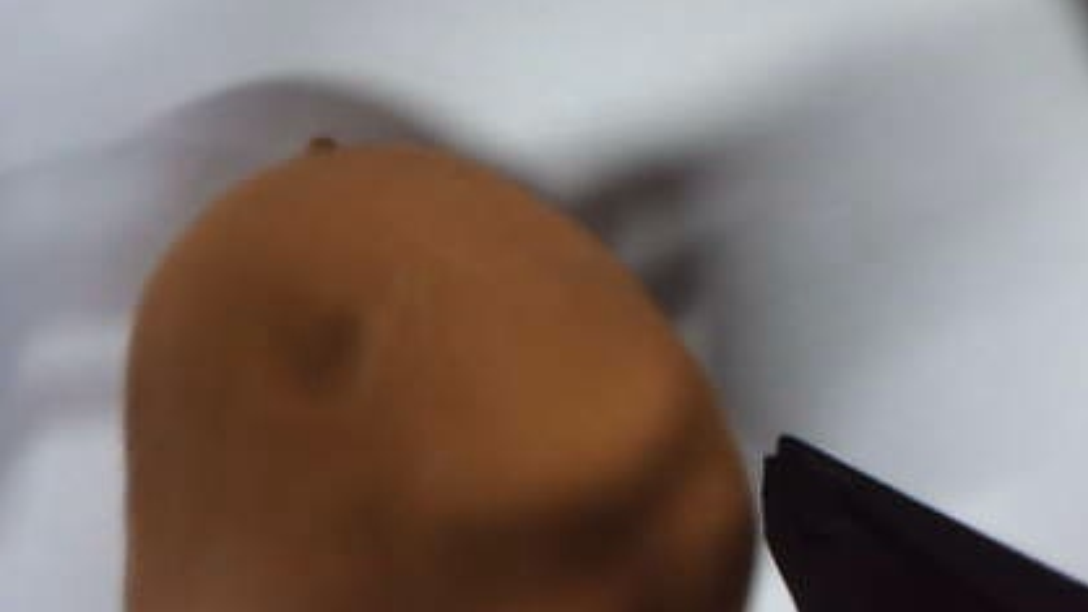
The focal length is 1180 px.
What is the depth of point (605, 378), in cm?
11.2
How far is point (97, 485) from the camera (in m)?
0.168
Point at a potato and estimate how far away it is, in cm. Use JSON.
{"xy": [430, 529], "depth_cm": 10.4}
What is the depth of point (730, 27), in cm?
16.4
